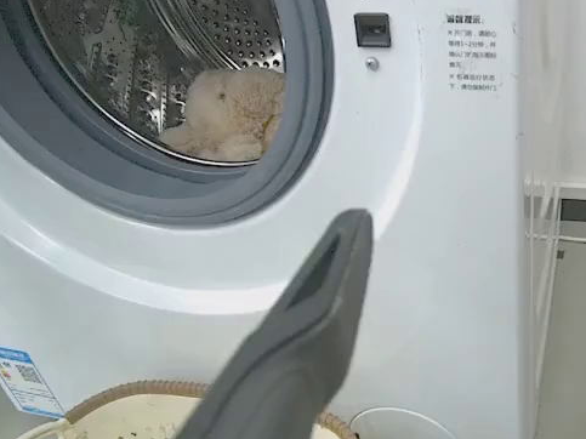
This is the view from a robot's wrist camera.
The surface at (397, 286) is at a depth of 456mm.
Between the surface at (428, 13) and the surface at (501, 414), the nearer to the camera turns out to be the surface at (428, 13).
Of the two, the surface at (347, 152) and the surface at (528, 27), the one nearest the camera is the surface at (528, 27).
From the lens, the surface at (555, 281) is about 831mm away.
